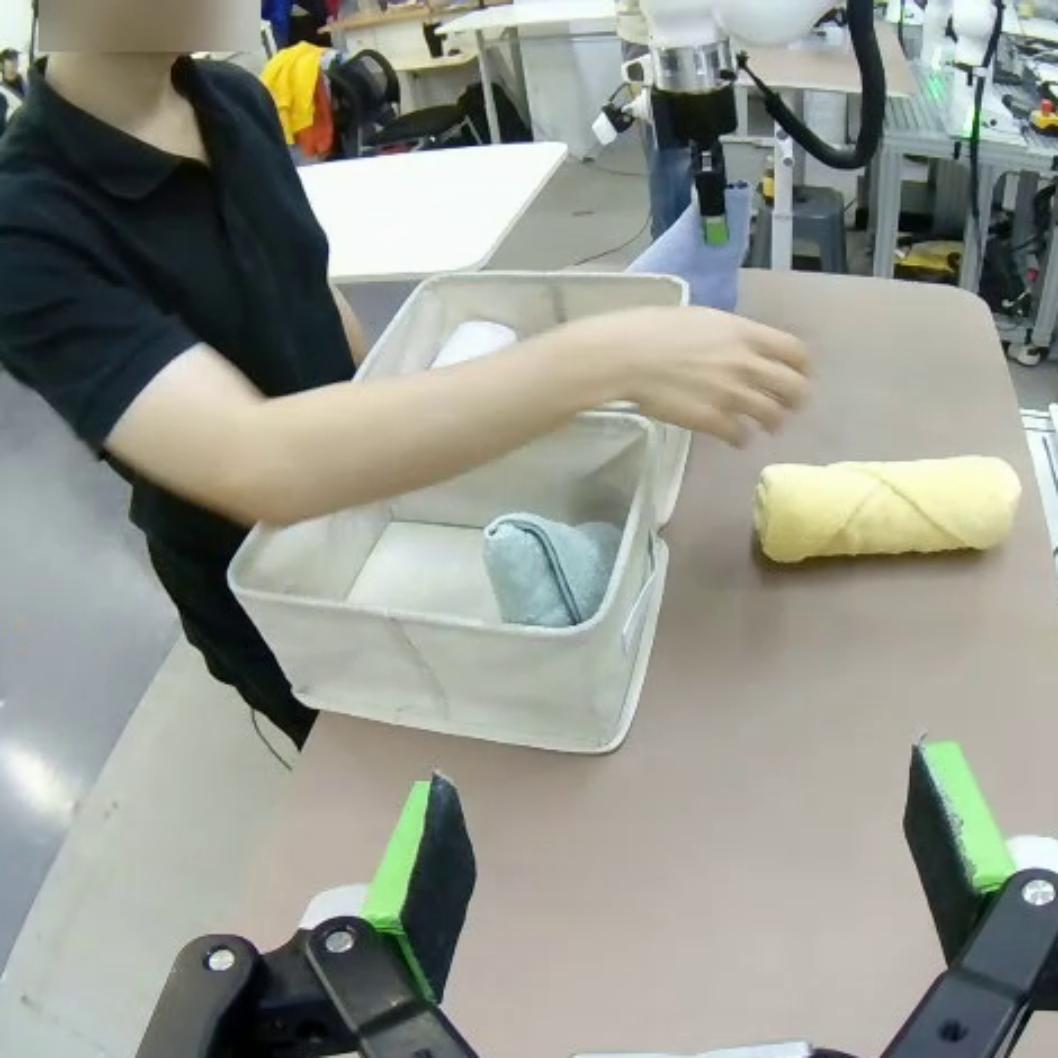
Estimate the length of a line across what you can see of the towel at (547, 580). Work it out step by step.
Real span ≈ 6.5 cm
Edge pixels: (542, 627), (554, 524)
Span in the image = √((554 − 542)² + (627 − 524)²) = 104 px
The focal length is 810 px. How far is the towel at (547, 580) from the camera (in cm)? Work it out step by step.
Distance from the camera = focal length × real span / span in the image = 810 × 6.5 / 104 = 50.6 cm
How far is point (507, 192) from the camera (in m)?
1.349
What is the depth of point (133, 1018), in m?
1.188
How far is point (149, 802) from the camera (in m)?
1.531
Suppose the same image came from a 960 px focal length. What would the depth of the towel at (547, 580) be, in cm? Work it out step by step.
Distance from the camera = focal length × real span / span in the image = 960 × 6.5 / 104 = 60.0 cm
